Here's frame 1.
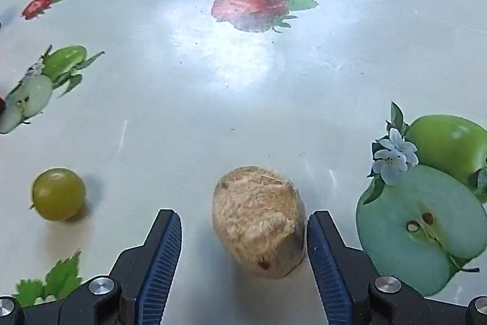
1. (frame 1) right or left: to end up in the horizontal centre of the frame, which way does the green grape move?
right
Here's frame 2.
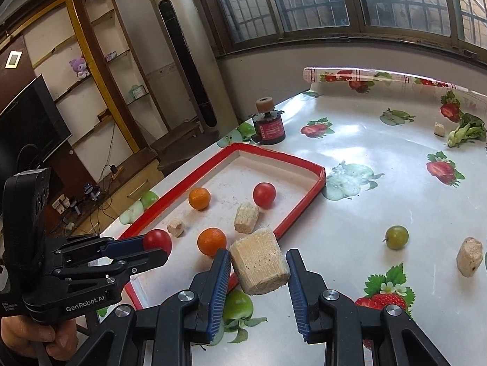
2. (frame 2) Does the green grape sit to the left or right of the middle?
right
